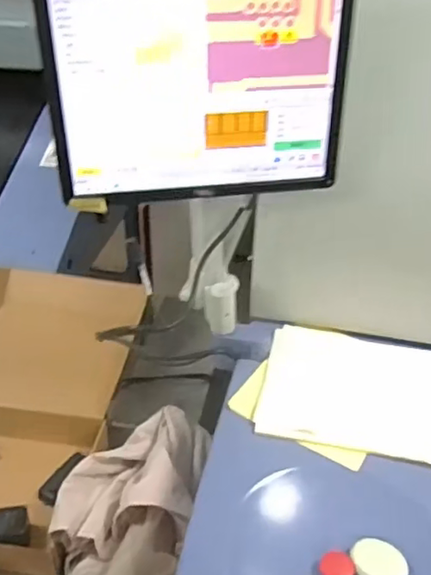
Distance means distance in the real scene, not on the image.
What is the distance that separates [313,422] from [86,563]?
0.389 m

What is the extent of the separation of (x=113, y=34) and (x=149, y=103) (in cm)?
8.9

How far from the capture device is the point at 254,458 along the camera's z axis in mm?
785

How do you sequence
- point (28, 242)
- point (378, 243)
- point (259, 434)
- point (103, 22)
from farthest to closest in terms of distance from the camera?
point (28, 242), point (378, 243), point (259, 434), point (103, 22)

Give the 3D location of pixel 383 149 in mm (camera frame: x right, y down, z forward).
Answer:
(274, -225, 958)

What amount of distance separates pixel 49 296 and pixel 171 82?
0.763 m

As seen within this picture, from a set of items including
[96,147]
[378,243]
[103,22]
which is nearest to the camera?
[103,22]

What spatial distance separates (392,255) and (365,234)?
56mm

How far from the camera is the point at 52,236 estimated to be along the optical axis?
1.430m

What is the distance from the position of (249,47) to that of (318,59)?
0.289 ft

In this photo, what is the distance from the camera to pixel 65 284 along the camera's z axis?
4.459ft

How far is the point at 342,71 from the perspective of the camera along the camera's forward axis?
2.406 feet

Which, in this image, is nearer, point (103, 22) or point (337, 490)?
point (103, 22)

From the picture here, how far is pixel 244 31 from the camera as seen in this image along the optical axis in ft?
2.270

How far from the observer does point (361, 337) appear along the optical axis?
3.352 ft

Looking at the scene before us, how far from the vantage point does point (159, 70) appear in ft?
2.305

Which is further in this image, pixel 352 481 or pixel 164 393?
pixel 164 393

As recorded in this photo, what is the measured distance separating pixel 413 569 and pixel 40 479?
65.5 centimetres

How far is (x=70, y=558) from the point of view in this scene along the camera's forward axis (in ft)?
3.043

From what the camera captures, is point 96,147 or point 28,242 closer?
point 96,147

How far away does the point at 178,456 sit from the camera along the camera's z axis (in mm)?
1000

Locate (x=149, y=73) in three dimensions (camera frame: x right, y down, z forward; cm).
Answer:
(-8.0, -25.9, 70.5)

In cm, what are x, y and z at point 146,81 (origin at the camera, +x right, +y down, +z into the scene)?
(-8.3, -25.1, 70.9)
